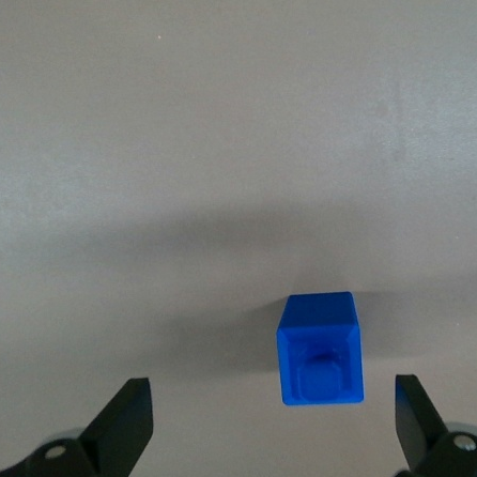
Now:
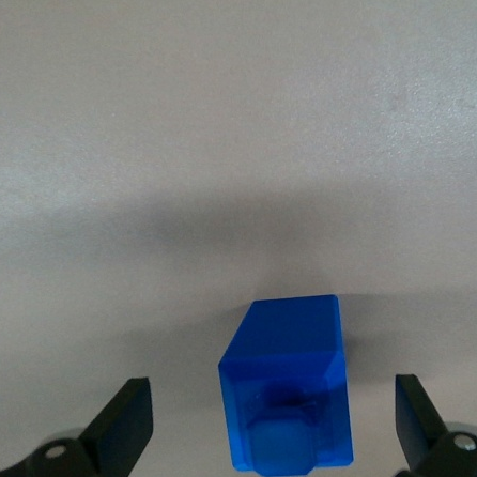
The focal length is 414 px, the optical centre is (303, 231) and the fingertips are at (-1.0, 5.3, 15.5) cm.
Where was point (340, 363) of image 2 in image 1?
[357, 333]
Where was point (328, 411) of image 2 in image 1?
[349, 363]
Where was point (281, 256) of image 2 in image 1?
[306, 261]
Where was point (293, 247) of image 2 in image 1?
[318, 256]
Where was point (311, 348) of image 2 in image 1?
[338, 322]
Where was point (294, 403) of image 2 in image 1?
[327, 356]
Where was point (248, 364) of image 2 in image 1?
[296, 331]
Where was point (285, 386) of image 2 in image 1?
[321, 345]
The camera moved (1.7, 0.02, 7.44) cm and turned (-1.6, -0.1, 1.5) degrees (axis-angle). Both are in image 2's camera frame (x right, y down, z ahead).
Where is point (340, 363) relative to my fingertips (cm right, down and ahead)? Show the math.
Match in image 1: (357, 333)
Lens distortion: small
Corrected for the turn = (357, 333) rotated by (1.6, 0.1, -1.5) degrees = (360, 319)
Disparity in y = 319 − 363 = -44 px
Pixels from centre = 319 − 231 = 88 px
Depth = (focal length × move down − pixels from centre × move ahead) / disparity = (414 × 0.02 − 88 × 7.44) / (-44) = (8.28 − 654.72) / (-44) = -646.44 / (-44) = 14.7 cm
Right of the camera = (x − centre x) × depth / focal length = (340 − 303) × 14.7 / 414 = 1.3 cm
Down from the camera = (y − centre y) × depth / focal length = (363 − 231) × 14.7 / 414 = 4.7 cm
From the fingertips = (right, down, depth) − fingertips = (1.3, 4.7, 14.7) − (-1.0, 5.3, 15.5) = (2.3, -0.6, -0.8) cm
Between the fingers? maybe
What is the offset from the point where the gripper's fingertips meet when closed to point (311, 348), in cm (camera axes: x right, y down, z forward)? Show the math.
Match in image 1: (338, 322)
Lens distortion: small
Corrected for the turn = (338, 322) rotated by (1.6, 0.1, -1.5) degrees = (341, 309)
Disparity in y = 309 − 348 = -39 px
Pixels from centre = 309 − 231 = 78 px
Depth = (focal length × move down − pixels from centre × move ahead) / disparity = (414 × 0.02 − 78 × 7.44) / (-39) = (8.28 − 580.32) / (-39) = -572.04 / (-39) = 14.7 cm
Right of the camera = (x − centre x) × depth / focal length = (311 − 303) × 14.7 / 414 = 0.3 cm
Down from the camera = (y − centre y) × depth / focal length = (348 − 231) × 14.7 / 414 = 4.2 cm
From the fingertips = (right, down, depth) − fingertips = (0.3, 4.2, 14.7) − (-1.0, 5.3, 15.5) = (1.3, -1.1, -0.8) cm
Between the fingers? maybe
